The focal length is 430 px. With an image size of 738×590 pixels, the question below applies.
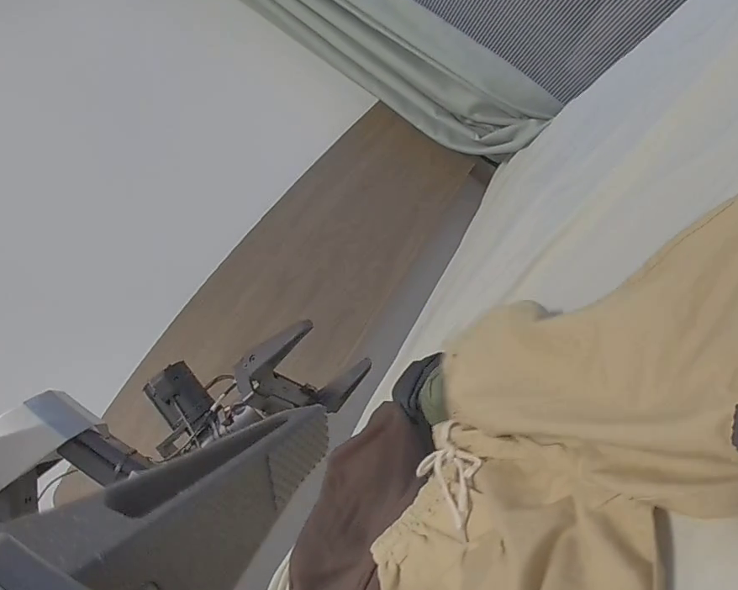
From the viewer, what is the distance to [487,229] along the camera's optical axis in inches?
39.87

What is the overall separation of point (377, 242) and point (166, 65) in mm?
881

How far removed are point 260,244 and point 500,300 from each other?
0.719m

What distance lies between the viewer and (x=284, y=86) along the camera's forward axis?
4.437 ft

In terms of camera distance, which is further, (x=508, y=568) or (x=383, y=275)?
(x=383, y=275)

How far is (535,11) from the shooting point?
1012 millimetres

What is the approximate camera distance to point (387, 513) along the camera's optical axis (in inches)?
20.89

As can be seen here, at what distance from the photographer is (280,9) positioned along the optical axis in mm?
1303

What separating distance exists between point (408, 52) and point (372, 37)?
0.391ft

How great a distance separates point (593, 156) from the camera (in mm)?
623

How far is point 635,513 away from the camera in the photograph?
220 millimetres

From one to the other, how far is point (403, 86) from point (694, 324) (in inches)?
47.65

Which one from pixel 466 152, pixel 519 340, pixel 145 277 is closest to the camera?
pixel 519 340

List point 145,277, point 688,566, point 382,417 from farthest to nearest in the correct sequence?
1. point 145,277
2. point 382,417
3. point 688,566

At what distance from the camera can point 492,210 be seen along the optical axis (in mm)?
1099

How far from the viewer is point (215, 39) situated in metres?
1.357

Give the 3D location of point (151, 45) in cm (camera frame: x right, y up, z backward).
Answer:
(-76.2, 73.9, -130.2)

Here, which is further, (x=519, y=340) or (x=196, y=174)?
(x=196, y=174)

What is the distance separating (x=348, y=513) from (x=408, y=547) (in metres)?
0.179

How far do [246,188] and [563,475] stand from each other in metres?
1.126

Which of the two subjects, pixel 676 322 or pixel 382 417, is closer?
pixel 676 322

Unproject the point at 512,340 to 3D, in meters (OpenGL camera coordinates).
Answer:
(0.133, -0.047, -0.410)

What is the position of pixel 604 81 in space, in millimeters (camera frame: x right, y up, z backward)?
(525, 487, -830)
